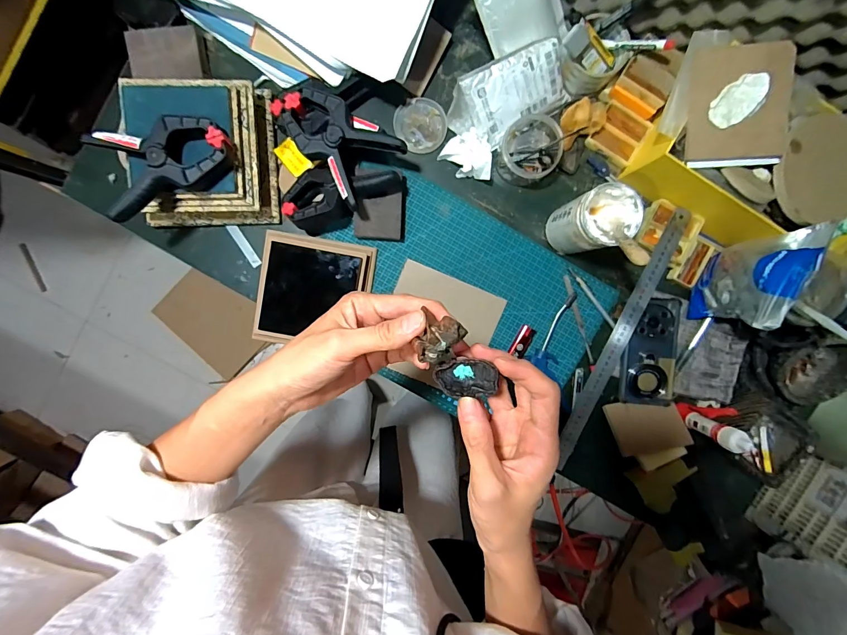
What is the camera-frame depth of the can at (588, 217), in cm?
51.5
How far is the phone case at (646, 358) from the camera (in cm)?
57.8
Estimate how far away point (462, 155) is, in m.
0.531
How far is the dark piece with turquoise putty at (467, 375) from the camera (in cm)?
25.3
